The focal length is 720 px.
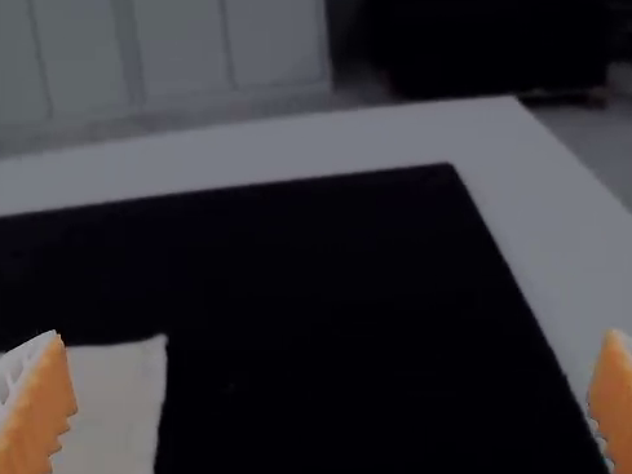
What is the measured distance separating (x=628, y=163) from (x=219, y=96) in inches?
78.04

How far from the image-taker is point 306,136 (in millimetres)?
1004

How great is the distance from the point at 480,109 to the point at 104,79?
2.758 meters

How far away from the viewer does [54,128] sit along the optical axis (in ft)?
11.540

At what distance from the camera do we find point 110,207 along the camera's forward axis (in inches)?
33.20

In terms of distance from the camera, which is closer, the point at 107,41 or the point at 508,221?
the point at 508,221

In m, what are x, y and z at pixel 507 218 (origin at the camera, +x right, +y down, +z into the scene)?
(0.205, -0.020, 0.748)

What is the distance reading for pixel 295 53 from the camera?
3.371 m

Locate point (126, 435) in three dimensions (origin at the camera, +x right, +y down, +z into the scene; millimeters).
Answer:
(-139, 145, 488)

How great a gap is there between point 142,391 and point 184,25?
3032mm

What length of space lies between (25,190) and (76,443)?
556mm

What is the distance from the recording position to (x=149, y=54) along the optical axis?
335.5 centimetres

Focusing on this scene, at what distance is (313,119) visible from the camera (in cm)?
107.0

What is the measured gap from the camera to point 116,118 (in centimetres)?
351.1

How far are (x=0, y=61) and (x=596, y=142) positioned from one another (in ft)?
9.679

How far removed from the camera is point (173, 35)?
331.4 cm

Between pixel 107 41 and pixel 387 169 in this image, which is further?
pixel 107 41

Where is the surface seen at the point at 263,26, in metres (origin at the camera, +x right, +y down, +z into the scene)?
(-0.255, -1.011, 3.305)

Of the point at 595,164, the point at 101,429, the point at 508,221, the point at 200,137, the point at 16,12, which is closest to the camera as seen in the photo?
the point at 101,429

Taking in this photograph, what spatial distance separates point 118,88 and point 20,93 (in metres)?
0.570

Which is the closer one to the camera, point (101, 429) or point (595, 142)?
point (101, 429)

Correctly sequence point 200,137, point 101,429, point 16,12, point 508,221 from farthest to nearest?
1. point 16,12
2. point 200,137
3. point 508,221
4. point 101,429

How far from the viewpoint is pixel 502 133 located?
0.970 metres
